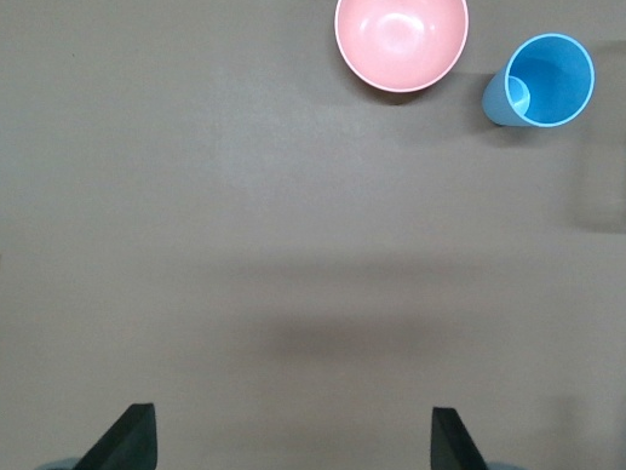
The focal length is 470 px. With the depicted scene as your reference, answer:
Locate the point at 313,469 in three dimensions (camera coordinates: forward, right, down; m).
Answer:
(0.583, 0.000, 0.296)

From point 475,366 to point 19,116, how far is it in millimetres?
610

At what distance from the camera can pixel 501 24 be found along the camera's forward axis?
1.706 feet

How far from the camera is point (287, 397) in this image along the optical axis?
0.57m

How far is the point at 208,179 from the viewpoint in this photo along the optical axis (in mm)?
547

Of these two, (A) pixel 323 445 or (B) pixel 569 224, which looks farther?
(A) pixel 323 445

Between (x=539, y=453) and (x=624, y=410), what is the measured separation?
119 mm

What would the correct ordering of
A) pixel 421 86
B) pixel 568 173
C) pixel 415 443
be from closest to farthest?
pixel 421 86 < pixel 568 173 < pixel 415 443

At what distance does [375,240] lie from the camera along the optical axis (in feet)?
1.80

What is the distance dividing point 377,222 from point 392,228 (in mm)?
20

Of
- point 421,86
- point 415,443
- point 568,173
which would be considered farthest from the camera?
point 415,443

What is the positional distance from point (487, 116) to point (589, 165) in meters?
0.13

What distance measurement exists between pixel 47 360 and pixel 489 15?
0.66 m

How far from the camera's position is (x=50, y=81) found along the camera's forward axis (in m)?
0.54

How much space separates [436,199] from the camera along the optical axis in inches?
21.36

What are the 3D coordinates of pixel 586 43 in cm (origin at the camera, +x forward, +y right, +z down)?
(51.9, 30.9, -21.7)

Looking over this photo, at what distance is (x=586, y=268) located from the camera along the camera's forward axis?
54.6cm

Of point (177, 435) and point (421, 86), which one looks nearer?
point (421, 86)

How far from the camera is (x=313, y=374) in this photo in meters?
0.57

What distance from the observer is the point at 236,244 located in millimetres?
554

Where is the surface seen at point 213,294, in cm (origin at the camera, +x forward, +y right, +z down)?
(56.1, -11.8, 7.2)

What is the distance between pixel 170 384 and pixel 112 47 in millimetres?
399
